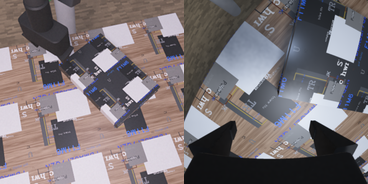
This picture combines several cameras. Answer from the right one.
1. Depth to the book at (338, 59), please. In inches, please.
Close to 6.8 inches.
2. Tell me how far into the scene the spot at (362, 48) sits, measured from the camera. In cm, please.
About 16.7 centimeters from the camera.
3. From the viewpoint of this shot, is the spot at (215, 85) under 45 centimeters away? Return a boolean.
true
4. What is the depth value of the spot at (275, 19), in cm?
The camera is 17.1 centimeters from the spot at (275, 19).
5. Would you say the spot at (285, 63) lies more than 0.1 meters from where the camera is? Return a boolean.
true
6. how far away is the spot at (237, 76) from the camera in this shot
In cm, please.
Close to 20.2 centimeters.
